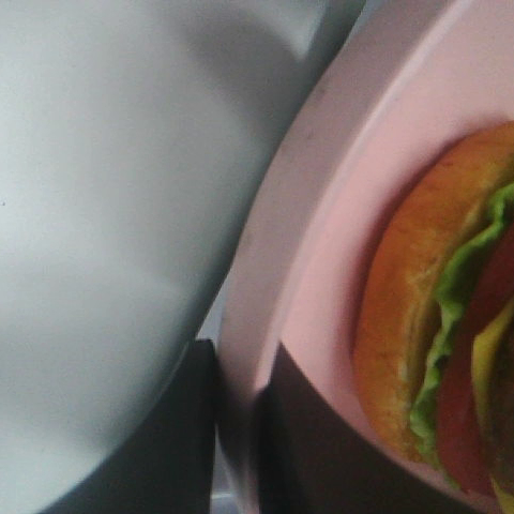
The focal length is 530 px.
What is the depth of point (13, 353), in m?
0.201
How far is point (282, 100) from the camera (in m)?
0.272
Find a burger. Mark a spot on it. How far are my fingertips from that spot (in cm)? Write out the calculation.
Where the fingertips would meet: pixel (223, 376), depth ≈ 12.0 cm
Burger: pixel (458, 352), depth ≈ 12.3 cm
Forward = object depth − fingertip depth = 12.3 − 12.0 = 0.3 cm
Right of the fingertips ≈ 5.4 cm
Down from the fingertips ≈ -0.5 cm
Distance = √(forward² + right² + down²) = √(0.3² + 5.4² + (-0.5)²) = 5.4 cm
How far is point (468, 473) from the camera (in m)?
0.129
